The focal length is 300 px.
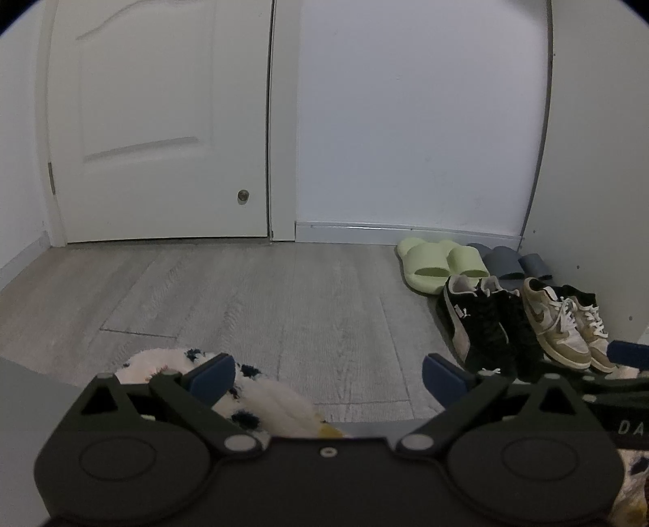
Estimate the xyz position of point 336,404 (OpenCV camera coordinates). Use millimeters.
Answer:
(15, 166, 392)

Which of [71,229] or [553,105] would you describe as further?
[71,229]

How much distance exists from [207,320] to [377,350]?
311 millimetres

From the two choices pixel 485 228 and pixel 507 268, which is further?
pixel 485 228

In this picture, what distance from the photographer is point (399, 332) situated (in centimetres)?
52.6

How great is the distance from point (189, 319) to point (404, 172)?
61.1 cm

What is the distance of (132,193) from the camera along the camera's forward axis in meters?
0.709

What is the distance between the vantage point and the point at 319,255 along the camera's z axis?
2.500 feet

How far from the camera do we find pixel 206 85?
1.901 ft

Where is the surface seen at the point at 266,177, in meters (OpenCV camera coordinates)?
(-0.147, -0.266, 0.712)

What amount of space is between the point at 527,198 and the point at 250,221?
82.3 cm

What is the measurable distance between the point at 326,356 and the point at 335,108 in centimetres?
56.0

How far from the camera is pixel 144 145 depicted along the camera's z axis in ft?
2.111

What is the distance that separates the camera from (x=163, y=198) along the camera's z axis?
72.4cm

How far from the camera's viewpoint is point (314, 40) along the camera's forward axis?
54.0cm

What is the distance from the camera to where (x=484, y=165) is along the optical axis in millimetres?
707

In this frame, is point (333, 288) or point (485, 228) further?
point (485, 228)

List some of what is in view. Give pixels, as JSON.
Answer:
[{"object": "fluffy white slipper", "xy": [259, 397]}]
